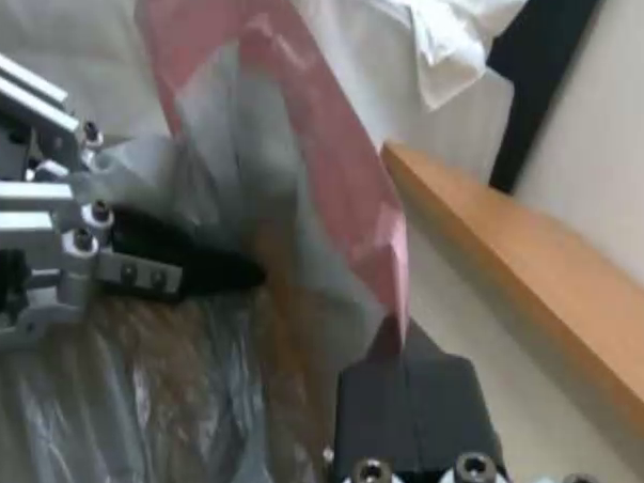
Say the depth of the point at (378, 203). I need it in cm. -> Close to 12 cm.
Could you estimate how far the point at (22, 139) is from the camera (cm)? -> It's 18 cm away.
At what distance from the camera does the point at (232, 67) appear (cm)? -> 16 cm, roughly.
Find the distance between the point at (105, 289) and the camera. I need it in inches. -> It's 7 in away.
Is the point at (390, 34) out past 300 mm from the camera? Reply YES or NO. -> YES
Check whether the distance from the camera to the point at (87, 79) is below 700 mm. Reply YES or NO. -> YES
